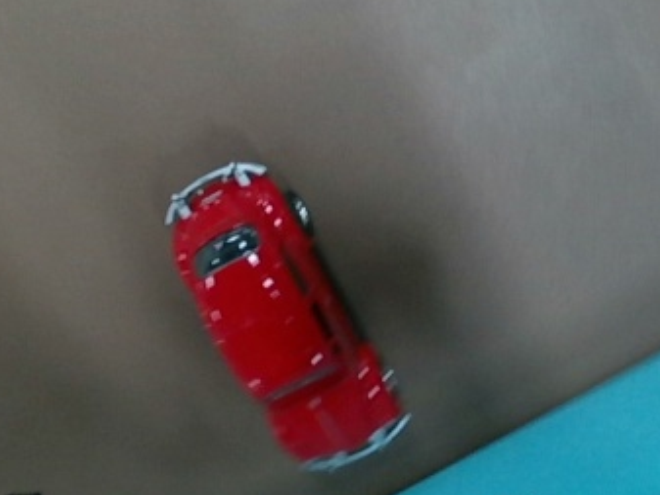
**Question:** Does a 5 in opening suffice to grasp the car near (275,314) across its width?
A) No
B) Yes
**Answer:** B)

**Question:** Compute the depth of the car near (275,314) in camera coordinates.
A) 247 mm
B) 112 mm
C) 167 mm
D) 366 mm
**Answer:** A)

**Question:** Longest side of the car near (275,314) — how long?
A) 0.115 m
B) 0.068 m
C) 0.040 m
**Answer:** A)

